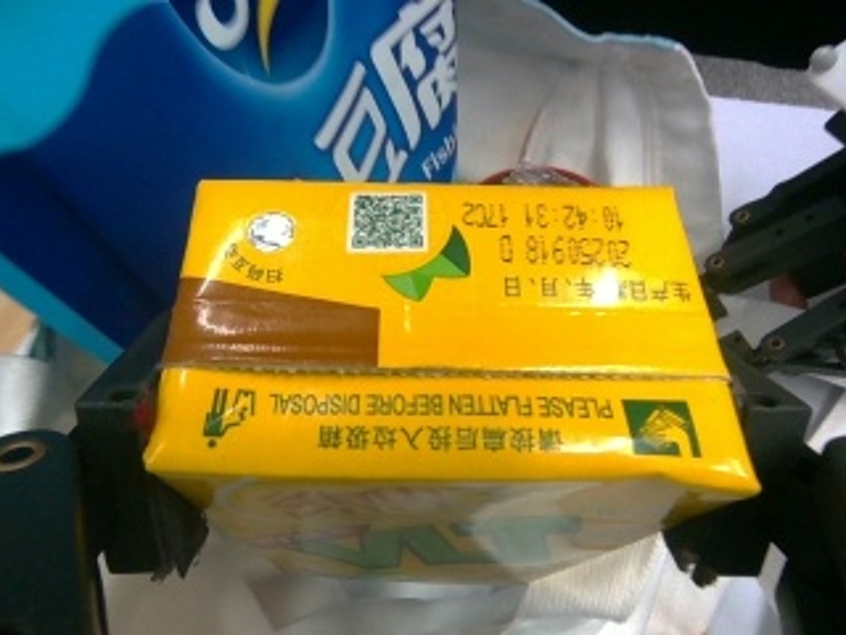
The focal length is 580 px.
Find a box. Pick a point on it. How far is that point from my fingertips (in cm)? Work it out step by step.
Where the fingertips would meet: pixel (412, 351), depth: about 11.2 cm
Box: pixel (448, 416), depth: about 6.7 cm
Ahead = object depth - fingertip depth = 6.7 - 11.2 = -4.5 cm
Right of the fingertips: about 0.0 cm
Down from the fingertips: about 0.5 cm
Straight-line distance = sqrt(ahead^2 + right^2 + down^2) = sqrt((-4.5)^2 + 0.0^2 + 0.5^2) = 4.5 cm
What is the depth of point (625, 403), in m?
0.067
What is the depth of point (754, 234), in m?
0.226
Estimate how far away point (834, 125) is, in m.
0.183
